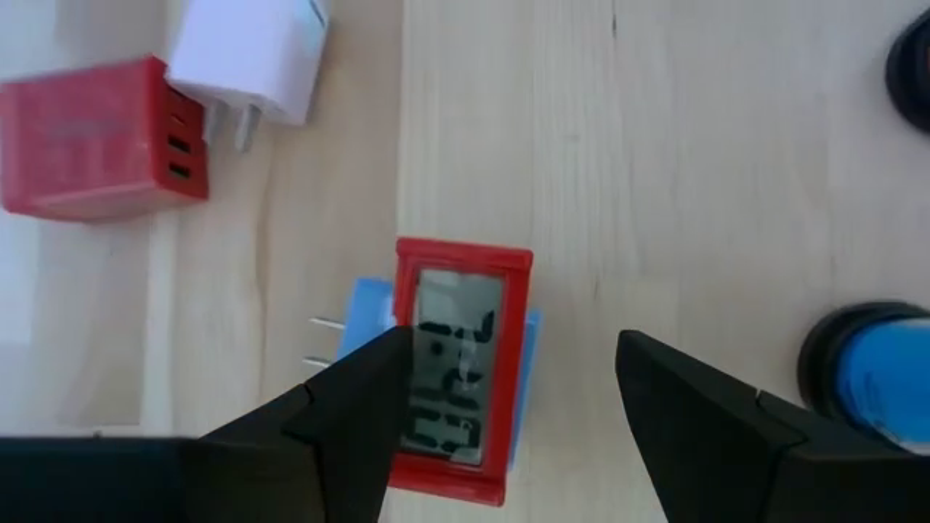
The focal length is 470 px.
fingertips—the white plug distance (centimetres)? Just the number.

12

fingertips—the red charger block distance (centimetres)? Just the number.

15

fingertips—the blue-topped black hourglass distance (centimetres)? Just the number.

10

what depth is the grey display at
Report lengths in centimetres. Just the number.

12

